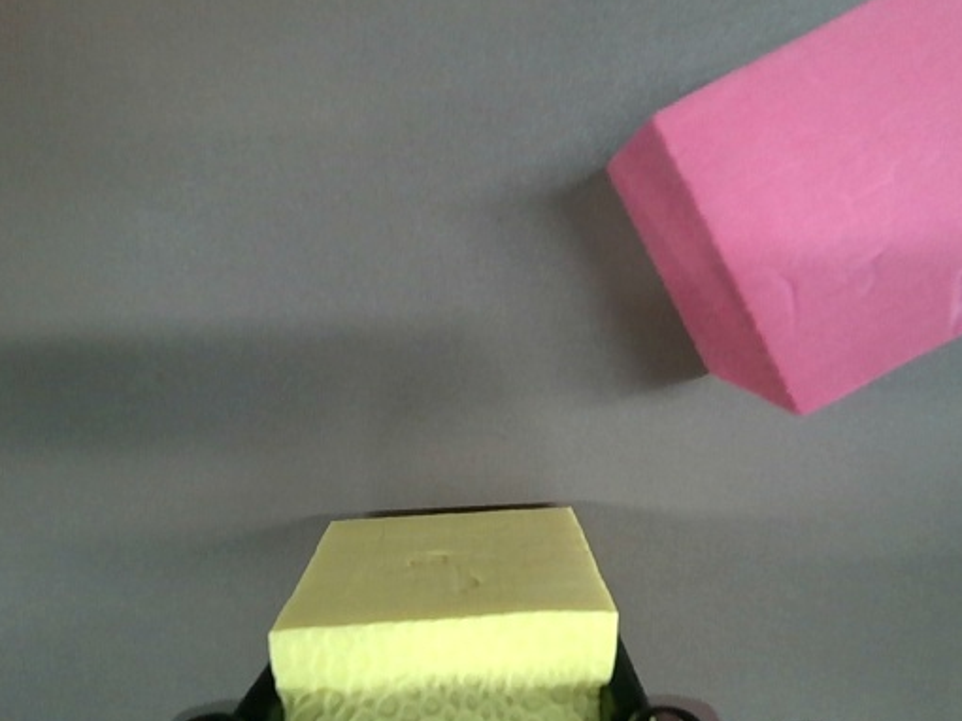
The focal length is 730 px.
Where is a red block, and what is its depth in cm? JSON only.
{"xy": [866, 178], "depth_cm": 12.2}
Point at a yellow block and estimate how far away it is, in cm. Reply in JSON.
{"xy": [446, 657], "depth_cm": 12.5}
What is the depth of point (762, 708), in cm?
20.1
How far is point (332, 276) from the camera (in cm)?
18.5
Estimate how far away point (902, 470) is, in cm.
19.1
